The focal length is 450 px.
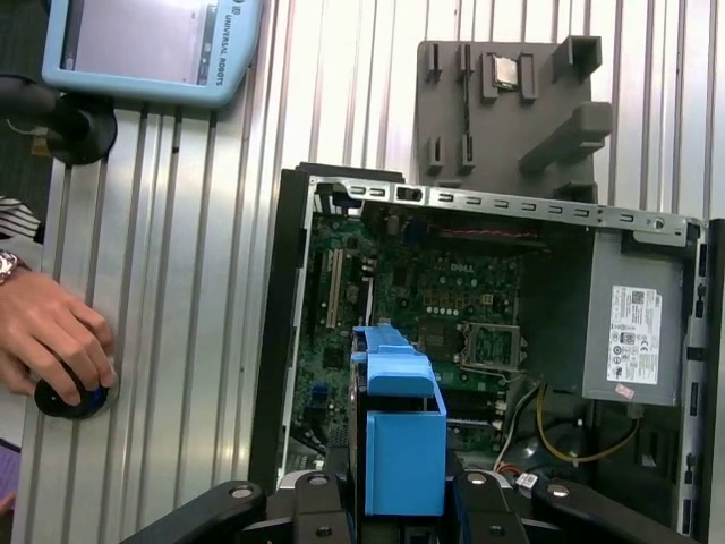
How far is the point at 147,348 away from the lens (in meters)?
0.508

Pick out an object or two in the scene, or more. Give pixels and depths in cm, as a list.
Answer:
- round control (54,406): 45.0 cm

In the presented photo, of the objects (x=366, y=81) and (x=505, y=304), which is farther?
(x=366, y=81)

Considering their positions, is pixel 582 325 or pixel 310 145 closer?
pixel 582 325

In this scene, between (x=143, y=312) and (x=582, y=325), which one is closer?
(x=582, y=325)

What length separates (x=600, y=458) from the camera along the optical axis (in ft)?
1.594

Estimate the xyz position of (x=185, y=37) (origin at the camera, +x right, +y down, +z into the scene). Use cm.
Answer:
(-19.5, -26.8, 49.8)

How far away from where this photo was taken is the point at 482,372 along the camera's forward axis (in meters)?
0.490

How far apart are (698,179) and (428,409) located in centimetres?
59.5

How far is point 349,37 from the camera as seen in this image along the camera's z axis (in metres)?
0.536

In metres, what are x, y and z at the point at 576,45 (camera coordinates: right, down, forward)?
(0.244, -0.261, 0.503)

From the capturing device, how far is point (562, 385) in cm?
39.6

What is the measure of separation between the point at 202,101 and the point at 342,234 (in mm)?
212

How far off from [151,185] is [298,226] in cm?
27.0

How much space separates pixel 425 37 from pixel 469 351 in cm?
37.6

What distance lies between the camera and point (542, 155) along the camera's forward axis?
0.477 m

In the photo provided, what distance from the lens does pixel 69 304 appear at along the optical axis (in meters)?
0.477

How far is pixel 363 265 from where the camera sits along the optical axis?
0.494m
